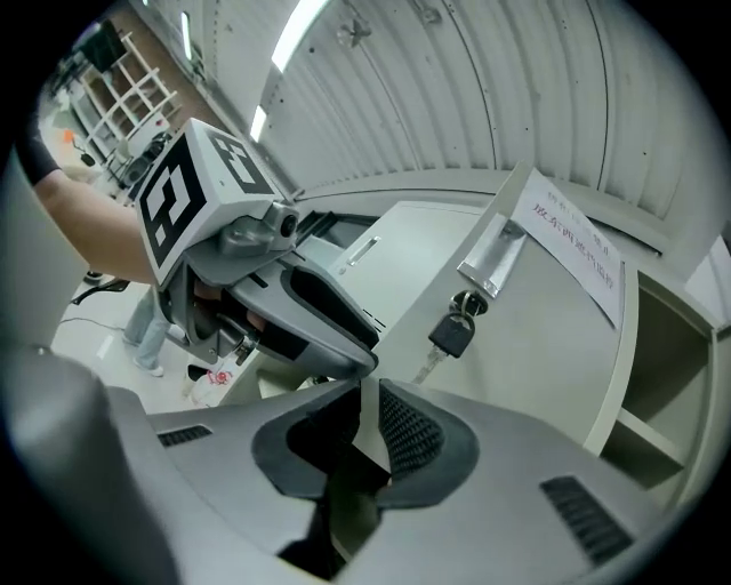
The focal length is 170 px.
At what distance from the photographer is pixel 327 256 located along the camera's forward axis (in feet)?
7.357

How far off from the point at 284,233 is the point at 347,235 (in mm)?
2515

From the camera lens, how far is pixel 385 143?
1.489 metres

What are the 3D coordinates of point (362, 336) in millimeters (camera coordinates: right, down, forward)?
(-5, 37, 145)

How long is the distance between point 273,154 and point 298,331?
5.448 m

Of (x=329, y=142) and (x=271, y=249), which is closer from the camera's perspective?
(x=271, y=249)

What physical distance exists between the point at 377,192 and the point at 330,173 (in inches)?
55.50

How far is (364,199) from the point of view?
208.4 centimetres

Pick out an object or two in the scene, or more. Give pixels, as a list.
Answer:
- key (454, 333)

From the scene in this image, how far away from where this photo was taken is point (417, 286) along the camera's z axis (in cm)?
29.8

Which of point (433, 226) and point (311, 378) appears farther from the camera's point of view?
point (311, 378)

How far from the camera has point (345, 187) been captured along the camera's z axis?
2.479 m

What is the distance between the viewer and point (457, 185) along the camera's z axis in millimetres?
1172

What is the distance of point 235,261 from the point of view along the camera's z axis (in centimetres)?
10.4

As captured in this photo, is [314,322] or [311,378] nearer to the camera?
[314,322]

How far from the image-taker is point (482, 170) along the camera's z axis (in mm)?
1052

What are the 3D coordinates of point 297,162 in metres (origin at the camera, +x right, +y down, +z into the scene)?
(-1.532, -2.834, 3.083)

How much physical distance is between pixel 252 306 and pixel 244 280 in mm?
20
